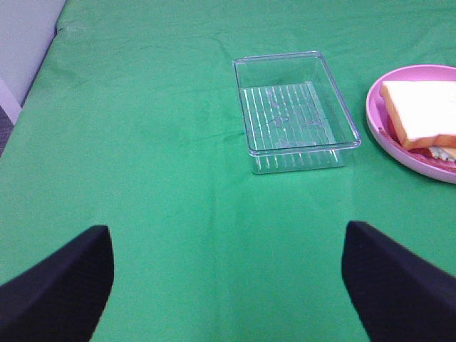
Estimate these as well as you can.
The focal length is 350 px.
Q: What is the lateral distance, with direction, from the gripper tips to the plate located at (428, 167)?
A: 23.7 centimeters right
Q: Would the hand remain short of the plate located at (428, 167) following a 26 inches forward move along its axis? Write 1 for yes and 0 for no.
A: 0
